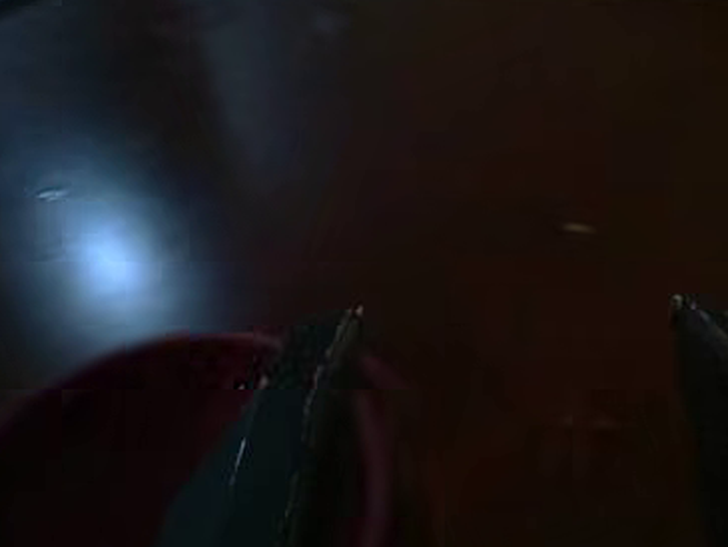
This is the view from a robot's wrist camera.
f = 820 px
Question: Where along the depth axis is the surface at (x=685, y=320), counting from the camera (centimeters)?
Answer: 10.2 centimetres

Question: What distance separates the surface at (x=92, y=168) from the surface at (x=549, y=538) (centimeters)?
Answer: 27.8 centimetres

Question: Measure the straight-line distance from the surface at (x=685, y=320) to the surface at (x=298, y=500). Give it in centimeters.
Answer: 5.6 centimetres

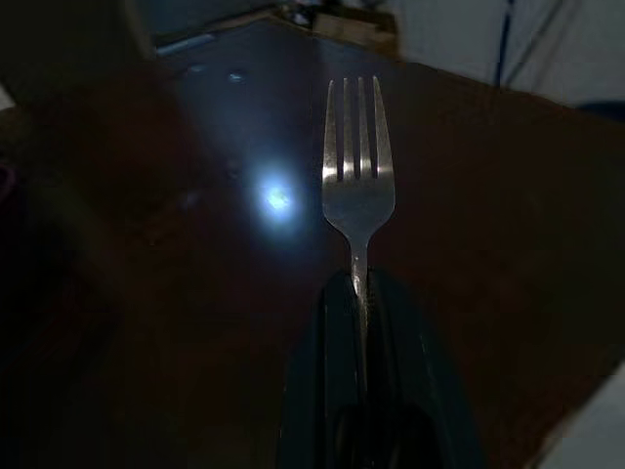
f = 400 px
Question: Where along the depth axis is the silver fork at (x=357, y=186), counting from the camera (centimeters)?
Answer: 13.1 centimetres

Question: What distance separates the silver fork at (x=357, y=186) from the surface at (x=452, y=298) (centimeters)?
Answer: 13.5 centimetres

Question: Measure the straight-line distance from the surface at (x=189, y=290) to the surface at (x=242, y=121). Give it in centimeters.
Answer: 23.5 centimetres

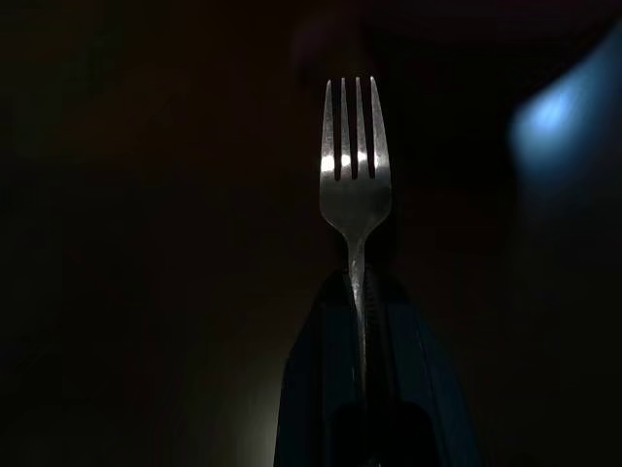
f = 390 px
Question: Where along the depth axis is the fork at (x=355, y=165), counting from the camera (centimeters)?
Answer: 12.2 centimetres

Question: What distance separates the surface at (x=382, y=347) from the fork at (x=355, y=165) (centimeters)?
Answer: 6.2 centimetres

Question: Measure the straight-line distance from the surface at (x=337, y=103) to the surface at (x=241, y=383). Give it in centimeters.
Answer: 9.4 centimetres

